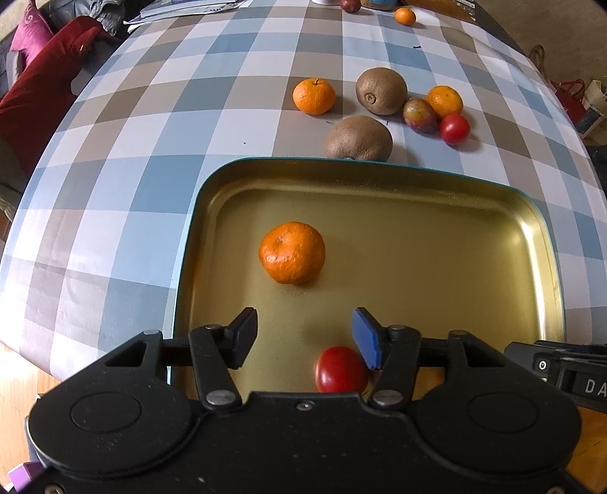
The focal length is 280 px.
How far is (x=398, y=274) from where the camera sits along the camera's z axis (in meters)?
0.214

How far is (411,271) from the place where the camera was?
21.5 centimetres

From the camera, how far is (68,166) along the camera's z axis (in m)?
0.251

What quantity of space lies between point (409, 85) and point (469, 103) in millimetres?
88

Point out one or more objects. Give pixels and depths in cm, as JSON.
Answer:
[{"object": "lone mandarin", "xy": [314, 95], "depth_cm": 24.7}, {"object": "small tomato", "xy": [454, 129], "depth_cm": 24.3}, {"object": "red tomato", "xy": [340, 369], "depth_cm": 16.4}, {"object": "mottled passion fruit", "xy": [419, 114], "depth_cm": 24.3}, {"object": "checked worktop", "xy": [114, 198], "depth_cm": 23.5}]

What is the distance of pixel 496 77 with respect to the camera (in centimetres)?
33.6

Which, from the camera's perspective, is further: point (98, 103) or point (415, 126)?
point (98, 103)

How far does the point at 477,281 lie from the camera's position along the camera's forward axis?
0.698 ft

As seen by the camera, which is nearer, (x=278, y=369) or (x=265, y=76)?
(x=278, y=369)

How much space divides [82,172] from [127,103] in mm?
114

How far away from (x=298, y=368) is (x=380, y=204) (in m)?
0.146

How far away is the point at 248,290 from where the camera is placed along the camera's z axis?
0.206 meters

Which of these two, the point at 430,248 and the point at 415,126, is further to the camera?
the point at 415,126

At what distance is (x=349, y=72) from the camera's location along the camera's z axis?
304mm

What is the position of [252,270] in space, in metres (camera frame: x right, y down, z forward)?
(-0.041, 0.017, 0.211)

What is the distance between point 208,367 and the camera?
0.240 feet

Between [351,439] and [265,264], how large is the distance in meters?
0.146

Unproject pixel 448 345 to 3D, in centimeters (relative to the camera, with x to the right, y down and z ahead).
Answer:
(4.9, 3.4, 8.5)
